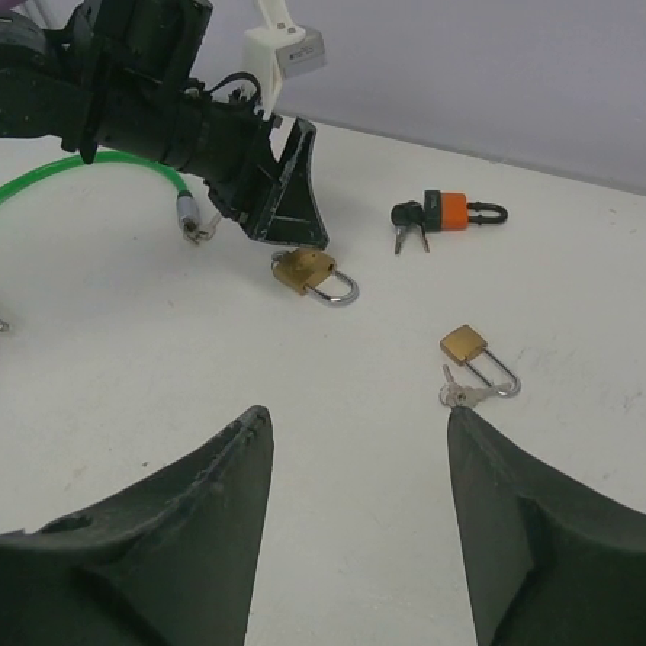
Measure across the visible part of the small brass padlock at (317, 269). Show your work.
Actual size: about 4.2 cm
Endpoints: (309, 293), (324, 253)
Size in pixels = sqrt((324 - 309)^2 + (293 - 253)^2) = 43 px
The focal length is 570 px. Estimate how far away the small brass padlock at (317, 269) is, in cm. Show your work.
Distance from the camera = focal length * actual size / size in pixels = 570 * 4.2 / 43 = 55.7 cm
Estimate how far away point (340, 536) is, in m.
0.386
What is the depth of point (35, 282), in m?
0.583
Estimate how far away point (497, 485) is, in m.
0.094
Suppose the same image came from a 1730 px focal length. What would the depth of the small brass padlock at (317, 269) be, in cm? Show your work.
Distance from the camera = focal length * actual size / size in pixels = 1730 * 4.2 / 43 = 169.0 cm
